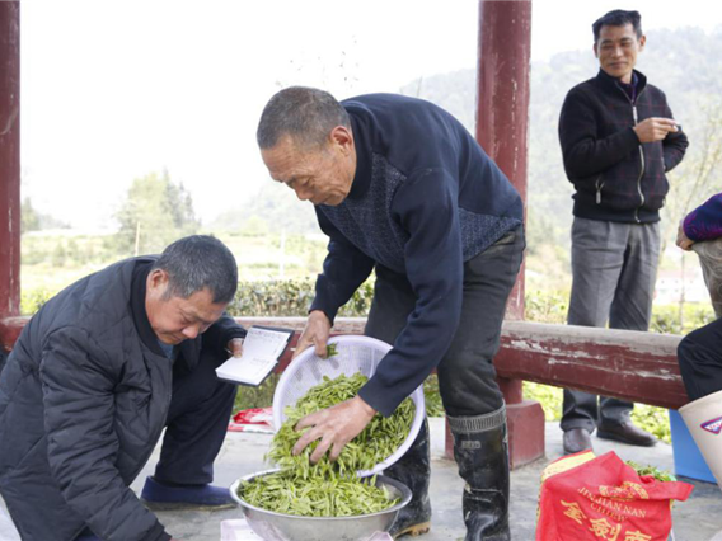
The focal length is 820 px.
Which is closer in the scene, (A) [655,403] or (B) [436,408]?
(A) [655,403]

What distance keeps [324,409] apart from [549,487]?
2.68 ft

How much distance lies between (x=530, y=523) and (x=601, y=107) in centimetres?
230

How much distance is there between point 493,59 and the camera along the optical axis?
177 inches

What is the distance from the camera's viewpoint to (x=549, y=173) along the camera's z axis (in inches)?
1717

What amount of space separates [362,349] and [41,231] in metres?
28.3

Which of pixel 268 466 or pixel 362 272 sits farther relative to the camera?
pixel 268 466

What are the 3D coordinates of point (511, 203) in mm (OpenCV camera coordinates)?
(543, -241, 2962)

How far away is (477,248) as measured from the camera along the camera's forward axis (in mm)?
2895

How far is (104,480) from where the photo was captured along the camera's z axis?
2.46 metres

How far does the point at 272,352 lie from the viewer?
122 inches

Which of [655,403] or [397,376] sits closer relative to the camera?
[397,376]

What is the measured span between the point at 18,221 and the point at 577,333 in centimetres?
322

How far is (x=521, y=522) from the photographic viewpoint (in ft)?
11.8

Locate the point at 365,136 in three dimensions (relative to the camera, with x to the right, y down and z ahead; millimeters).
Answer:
(14, -427, 2608)

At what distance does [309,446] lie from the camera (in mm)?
2531

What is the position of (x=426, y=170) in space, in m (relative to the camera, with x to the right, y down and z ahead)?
(0.20, -0.31, 2.53)

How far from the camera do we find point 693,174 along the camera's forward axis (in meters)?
14.7

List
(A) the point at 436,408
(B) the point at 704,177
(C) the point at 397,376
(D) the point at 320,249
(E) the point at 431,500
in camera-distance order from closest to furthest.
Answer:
1. (C) the point at 397,376
2. (E) the point at 431,500
3. (A) the point at 436,408
4. (B) the point at 704,177
5. (D) the point at 320,249

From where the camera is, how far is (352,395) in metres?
2.86

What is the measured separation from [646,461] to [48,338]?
3317 millimetres

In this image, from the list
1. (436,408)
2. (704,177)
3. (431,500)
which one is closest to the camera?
(431,500)

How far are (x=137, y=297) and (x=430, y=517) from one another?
1627mm
